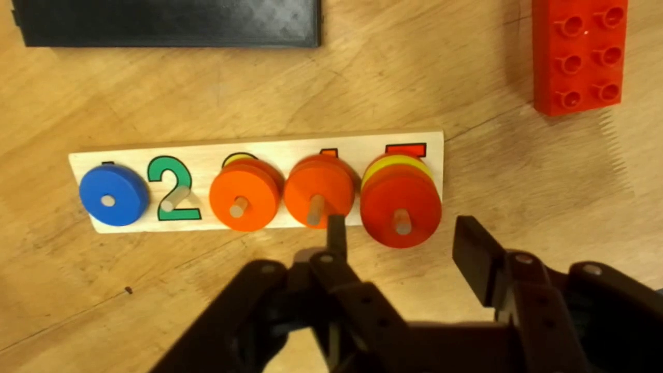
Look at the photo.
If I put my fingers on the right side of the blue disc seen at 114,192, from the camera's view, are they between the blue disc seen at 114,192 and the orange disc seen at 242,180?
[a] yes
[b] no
[a] yes
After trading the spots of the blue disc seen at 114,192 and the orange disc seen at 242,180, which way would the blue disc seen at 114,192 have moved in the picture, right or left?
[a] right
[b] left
[a] right
